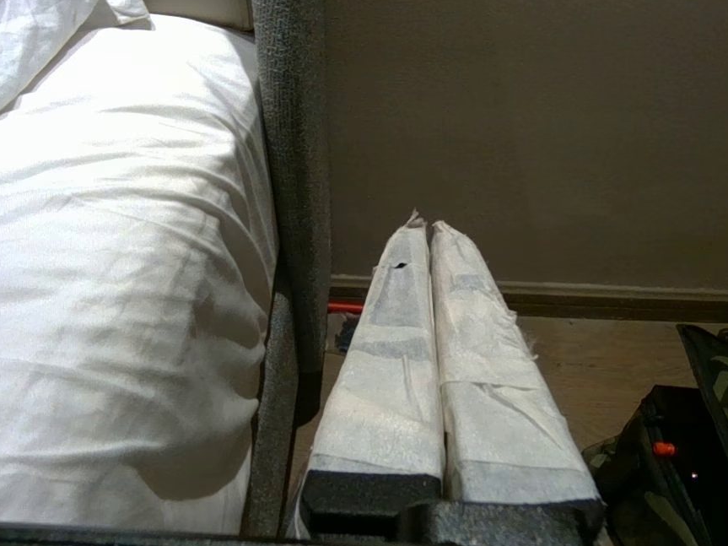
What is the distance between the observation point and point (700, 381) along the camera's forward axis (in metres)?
0.707

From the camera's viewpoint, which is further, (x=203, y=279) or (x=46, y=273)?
(x=203, y=279)

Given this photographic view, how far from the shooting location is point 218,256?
0.383 m

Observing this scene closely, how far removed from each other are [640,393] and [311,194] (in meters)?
0.684

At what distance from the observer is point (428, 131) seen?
0.821 metres

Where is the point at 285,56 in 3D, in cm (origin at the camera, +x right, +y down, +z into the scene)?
(-7.0, -19.2, 48.2)

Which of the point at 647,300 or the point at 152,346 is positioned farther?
the point at 647,300

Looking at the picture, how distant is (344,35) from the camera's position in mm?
731

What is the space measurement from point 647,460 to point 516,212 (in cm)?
42.0

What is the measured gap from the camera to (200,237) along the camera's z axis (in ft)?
1.189

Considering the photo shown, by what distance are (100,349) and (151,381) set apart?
0.100 ft

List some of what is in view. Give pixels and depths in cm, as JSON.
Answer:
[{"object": "case", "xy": [679, 429], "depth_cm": 70.2}]

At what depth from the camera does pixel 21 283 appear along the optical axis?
26.9cm

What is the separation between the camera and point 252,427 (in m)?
0.504

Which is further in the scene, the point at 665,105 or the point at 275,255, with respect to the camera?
the point at 665,105

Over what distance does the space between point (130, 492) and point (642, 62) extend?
0.792 meters

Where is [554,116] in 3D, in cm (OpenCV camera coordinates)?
(27.8, -23.0, 79.6)

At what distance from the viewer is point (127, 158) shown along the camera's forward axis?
37.5cm
